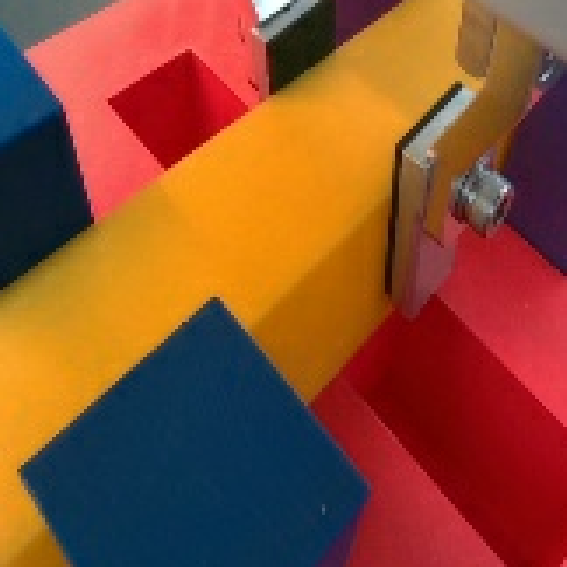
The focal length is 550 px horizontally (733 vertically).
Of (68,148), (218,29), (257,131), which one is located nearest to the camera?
(68,148)

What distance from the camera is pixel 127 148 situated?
17.3cm

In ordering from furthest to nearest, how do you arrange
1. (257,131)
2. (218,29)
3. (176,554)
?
1. (218,29)
2. (257,131)
3. (176,554)

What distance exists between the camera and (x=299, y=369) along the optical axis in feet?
0.391

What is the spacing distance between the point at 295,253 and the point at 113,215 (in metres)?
0.037

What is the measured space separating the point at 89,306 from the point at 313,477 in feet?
0.173

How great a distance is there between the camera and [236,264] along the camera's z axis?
105 mm

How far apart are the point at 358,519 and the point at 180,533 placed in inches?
0.88

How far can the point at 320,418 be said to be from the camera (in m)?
0.131

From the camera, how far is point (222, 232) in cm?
11.0

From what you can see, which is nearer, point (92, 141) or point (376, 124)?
point (376, 124)

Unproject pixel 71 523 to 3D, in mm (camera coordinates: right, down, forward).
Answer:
(-24, 21, 63)

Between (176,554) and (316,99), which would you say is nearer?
(176,554)

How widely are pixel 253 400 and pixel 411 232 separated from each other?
0.193 ft

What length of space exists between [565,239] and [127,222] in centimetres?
11.8

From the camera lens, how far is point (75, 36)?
198 millimetres

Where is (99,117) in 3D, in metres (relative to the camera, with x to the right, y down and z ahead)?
(-0.057, -0.039, 0.179)

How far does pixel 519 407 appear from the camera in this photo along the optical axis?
14.2 cm

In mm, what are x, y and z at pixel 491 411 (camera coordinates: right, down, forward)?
(60, 28, 152)

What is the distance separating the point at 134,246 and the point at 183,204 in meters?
0.012

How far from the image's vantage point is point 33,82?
0.099 meters

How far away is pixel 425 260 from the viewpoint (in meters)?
0.123

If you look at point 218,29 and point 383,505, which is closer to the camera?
point 383,505
